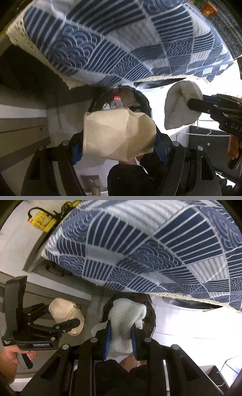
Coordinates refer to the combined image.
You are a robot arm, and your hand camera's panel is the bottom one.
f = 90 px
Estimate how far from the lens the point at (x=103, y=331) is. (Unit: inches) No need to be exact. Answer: 4
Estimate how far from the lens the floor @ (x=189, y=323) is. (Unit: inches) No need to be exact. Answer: 27
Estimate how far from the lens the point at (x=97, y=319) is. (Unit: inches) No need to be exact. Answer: 41
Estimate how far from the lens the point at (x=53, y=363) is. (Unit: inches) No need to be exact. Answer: 2
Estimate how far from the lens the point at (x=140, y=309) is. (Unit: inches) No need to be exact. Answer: 4
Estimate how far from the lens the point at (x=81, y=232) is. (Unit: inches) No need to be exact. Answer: 4
